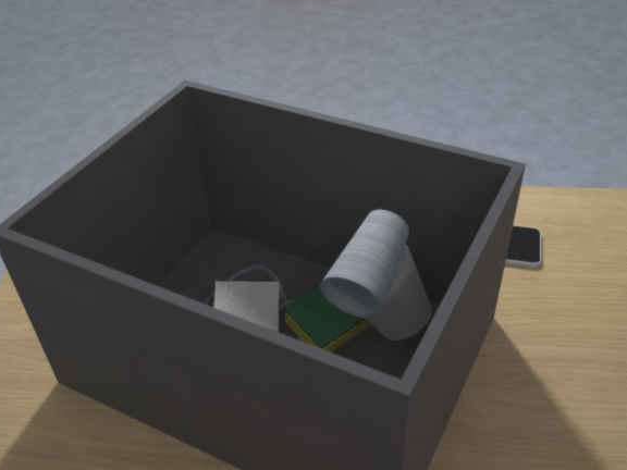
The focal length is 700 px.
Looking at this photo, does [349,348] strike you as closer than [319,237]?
Yes

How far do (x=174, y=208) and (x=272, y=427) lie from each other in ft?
1.164

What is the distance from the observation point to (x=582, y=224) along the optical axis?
0.940 meters

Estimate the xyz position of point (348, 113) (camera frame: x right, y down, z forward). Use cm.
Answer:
(14.0, -48.0, 278.1)

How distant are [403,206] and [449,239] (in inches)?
2.44

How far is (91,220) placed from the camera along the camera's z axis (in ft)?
2.394

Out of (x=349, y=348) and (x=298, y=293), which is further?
(x=298, y=293)

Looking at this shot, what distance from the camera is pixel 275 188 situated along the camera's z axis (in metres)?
0.848

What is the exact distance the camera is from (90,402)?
0.750m

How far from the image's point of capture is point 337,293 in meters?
0.699

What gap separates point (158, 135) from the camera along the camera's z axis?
79.0 centimetres

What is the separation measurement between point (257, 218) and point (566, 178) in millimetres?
1796

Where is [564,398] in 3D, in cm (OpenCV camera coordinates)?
(26.3, 17.2, 73.4)

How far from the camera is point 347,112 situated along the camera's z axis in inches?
109.75

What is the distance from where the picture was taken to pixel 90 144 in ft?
8.788

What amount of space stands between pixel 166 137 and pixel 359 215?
0.786 ft

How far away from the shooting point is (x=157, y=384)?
65.6cm

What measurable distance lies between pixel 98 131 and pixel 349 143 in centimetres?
220.3

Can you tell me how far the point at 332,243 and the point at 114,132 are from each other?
81.90 inches

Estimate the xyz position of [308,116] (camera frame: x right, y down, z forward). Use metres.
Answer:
(-0.005, -0.127, 0.755)
